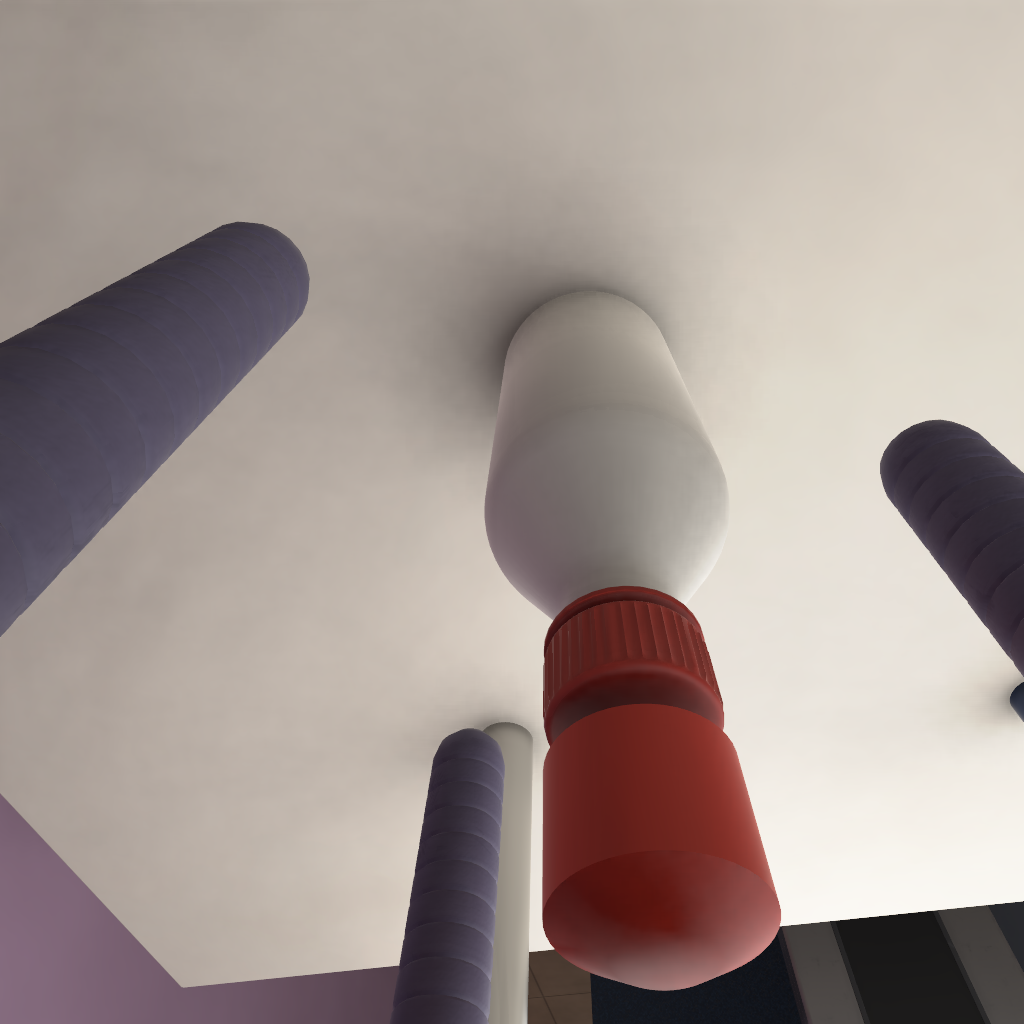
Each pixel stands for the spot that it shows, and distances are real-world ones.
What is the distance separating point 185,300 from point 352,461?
175mm

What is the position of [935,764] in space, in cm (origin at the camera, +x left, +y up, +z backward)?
(-18.6, -11.1, -31.8)

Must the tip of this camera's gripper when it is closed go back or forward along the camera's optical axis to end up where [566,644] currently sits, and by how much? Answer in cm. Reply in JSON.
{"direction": "back", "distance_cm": 3.3}

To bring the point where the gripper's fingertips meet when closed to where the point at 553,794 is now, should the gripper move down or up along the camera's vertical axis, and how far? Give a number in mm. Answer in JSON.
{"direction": "down", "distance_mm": 33}

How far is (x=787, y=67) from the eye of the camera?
18.8 cm

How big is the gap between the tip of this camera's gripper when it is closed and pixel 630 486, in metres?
0.02

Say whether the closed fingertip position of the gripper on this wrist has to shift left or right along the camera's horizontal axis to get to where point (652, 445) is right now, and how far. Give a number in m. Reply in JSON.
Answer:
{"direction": "right", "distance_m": 0.018}

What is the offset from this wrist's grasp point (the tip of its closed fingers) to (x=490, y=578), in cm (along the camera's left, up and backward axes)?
(1.6, -2.4, -13.5)

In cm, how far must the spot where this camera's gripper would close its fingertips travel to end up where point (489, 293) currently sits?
10.6

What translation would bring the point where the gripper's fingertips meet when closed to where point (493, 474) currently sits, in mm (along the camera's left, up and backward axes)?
(12, 9, -8)

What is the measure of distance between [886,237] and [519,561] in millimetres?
154

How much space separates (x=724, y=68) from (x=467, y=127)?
0.227 feet

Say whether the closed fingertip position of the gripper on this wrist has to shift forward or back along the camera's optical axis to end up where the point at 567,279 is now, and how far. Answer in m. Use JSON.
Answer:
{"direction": "forward", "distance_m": 0.077}

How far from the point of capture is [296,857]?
37.2 centimetres

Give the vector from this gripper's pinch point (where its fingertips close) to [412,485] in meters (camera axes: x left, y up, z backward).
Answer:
(0.043, 0.011, -0.116)

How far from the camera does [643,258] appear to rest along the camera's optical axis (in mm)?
214

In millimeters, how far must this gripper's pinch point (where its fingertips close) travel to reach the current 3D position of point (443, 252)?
112

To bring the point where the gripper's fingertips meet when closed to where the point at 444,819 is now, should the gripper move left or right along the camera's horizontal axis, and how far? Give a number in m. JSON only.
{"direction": "left", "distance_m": 0.022}

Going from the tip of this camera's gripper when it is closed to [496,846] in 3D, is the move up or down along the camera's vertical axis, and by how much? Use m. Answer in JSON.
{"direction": "down", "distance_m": 0.068}

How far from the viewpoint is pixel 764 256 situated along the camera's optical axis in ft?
0.69
